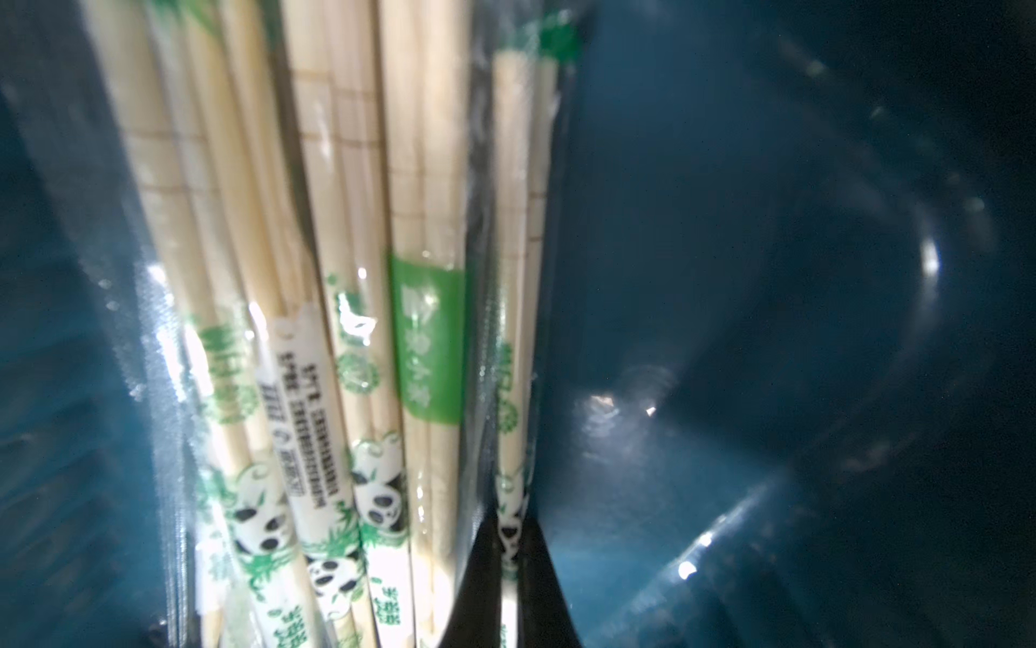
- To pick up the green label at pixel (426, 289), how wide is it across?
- 1 cm
